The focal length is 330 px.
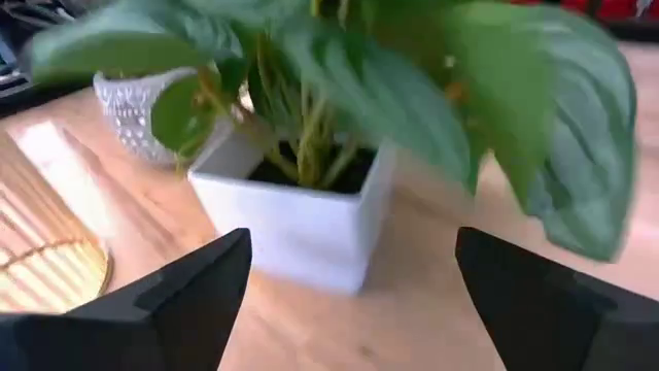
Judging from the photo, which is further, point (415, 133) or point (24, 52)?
point (24, 52)

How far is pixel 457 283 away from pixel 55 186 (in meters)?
0.29

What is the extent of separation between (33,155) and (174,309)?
1.086 feet

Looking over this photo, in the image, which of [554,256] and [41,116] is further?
[41,116]

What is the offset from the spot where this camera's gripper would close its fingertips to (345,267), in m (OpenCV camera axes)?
(-0.003, 0.016, 0.036)

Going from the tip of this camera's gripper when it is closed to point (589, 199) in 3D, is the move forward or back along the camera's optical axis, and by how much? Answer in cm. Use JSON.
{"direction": "back", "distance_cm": 2.9}

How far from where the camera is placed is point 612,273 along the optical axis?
147 mm

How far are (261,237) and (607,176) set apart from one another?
123 millimetres

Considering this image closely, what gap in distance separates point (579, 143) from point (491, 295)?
0.04 meters

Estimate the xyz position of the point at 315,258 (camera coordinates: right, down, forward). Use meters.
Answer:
(-0.006, 0.031, 0.147)

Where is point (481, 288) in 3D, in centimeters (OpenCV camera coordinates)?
(4.3, 2.8, 9.3)

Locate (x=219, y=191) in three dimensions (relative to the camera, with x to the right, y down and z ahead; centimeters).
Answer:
(-4.4, 0.2, 13.6)

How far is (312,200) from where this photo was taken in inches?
4.85

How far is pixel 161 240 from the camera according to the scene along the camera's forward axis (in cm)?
19.5

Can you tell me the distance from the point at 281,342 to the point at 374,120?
103mm

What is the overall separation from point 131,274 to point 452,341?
16.2cm

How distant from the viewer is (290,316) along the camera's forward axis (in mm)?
149

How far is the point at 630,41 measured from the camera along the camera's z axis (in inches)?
13.25

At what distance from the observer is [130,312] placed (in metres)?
0.05

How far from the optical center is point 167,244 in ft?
0.63

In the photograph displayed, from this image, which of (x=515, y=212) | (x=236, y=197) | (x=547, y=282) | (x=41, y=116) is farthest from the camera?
(x=41, y=116)

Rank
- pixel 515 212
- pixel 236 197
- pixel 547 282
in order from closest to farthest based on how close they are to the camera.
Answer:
1. pixel 547 282
2. pixel 236 197
3. pixel 515 212

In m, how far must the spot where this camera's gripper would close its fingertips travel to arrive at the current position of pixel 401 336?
0.05

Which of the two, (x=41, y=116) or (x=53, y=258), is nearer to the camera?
(x=53, y=258)

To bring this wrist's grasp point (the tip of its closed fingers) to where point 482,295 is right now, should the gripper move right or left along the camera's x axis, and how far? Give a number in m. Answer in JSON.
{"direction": "right", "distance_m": 0.032}

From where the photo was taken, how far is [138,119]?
21.0 cm

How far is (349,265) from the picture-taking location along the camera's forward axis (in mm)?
143
